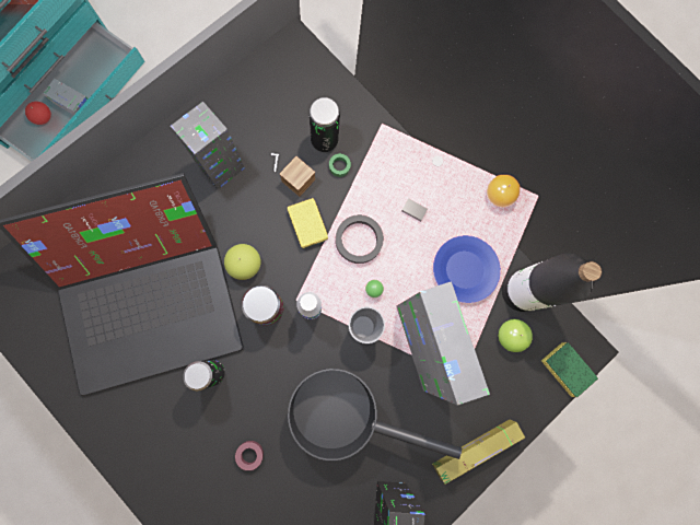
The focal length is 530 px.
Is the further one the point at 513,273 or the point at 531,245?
the point at 531,245

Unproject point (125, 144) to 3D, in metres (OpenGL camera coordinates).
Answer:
(-0.489, 0.256, -1.149)

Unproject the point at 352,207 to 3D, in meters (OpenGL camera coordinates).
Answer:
(0.006, 0.122, -1.170)

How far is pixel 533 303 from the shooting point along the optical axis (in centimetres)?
103.2

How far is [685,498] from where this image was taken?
182.8 centimetres

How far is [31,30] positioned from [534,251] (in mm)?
1705

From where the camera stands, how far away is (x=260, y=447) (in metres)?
1.070

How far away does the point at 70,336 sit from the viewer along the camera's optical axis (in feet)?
3.567

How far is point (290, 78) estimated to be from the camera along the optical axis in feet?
3.985

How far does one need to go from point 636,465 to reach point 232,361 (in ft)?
5.005

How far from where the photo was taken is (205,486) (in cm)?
106.4

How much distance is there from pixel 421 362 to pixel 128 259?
632 mm

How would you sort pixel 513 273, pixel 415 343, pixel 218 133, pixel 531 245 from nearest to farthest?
pixel 218 133
pixel 415 343
pixel 513 273
pixel 531 245

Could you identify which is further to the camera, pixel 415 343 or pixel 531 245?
pixel 531 245

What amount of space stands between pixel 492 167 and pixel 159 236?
967 millimetres

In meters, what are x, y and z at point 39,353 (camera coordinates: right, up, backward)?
(-0.641, -0.189, -1.090)

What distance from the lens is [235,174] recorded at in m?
1.166

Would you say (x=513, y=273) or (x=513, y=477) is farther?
(x=513, y=477)

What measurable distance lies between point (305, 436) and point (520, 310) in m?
0.525

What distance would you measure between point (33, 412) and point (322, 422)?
4.021ft

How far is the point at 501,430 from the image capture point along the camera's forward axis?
1071 mm

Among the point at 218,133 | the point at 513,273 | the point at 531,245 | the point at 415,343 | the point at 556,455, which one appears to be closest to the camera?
the point at 218,133

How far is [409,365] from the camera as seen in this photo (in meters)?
1.122
